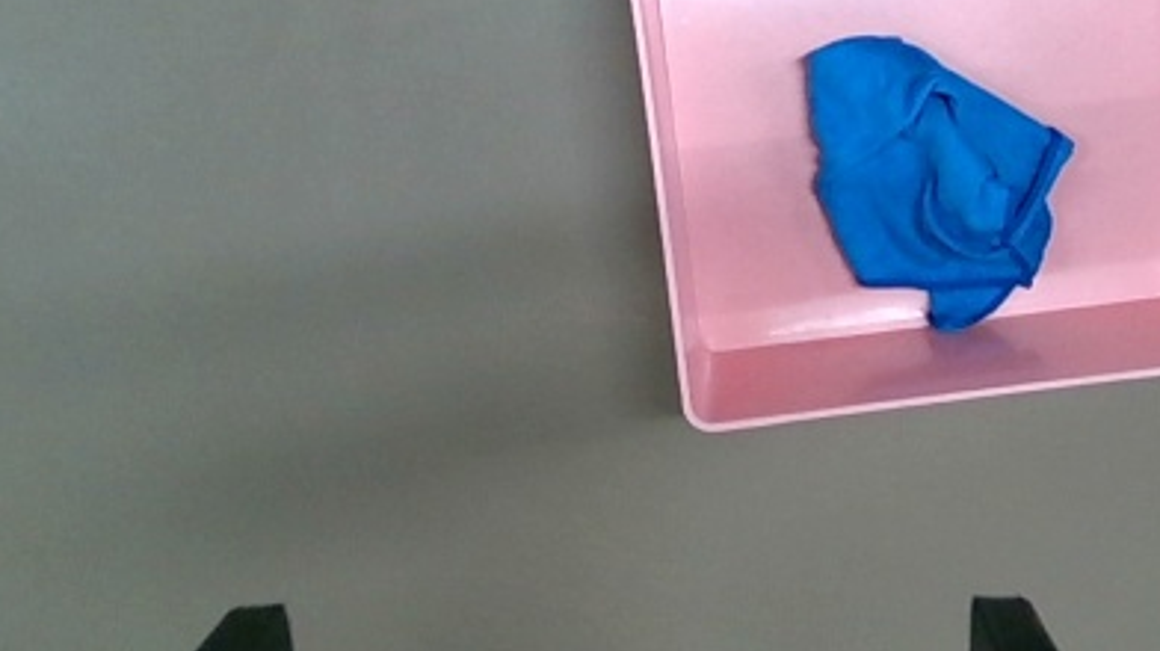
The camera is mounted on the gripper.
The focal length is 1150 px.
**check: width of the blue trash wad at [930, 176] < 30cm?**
Yes.

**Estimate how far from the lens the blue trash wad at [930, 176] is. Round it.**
The depth is 62cm.

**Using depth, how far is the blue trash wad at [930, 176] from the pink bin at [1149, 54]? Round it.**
Approximately 14cm.

